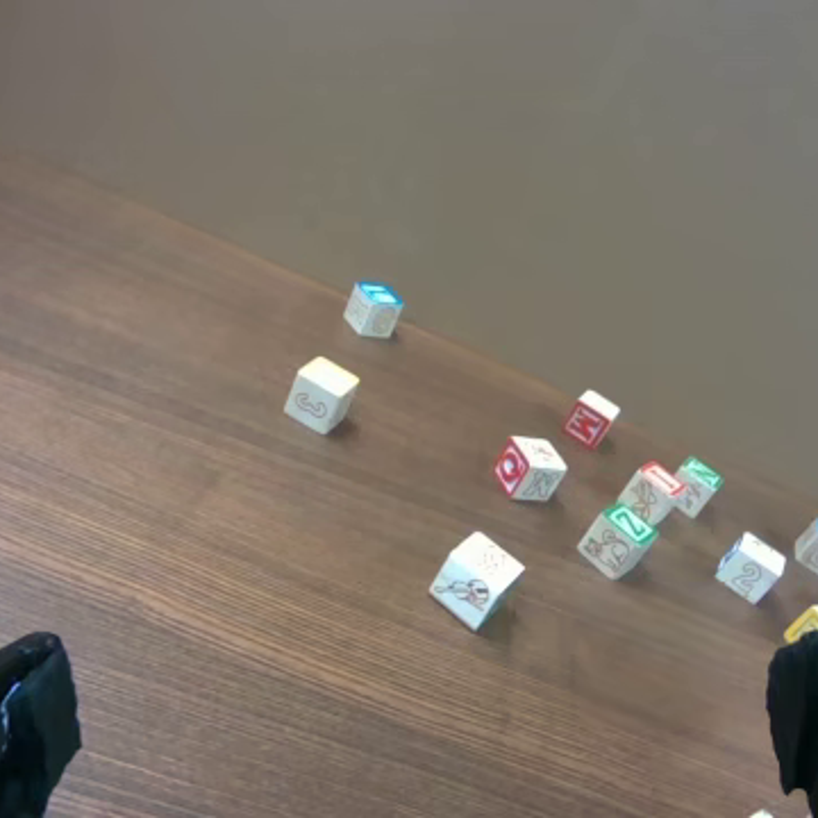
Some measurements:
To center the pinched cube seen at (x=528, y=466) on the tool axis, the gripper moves 5.6 centimeters right and 15.7 centimeters down.
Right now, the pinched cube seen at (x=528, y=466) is 36.1 centimeters from the gripper tips.
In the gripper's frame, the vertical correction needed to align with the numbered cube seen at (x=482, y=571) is 14.8 centimeters down.
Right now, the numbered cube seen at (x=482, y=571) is 25.6 centimeters from the gripper tips.
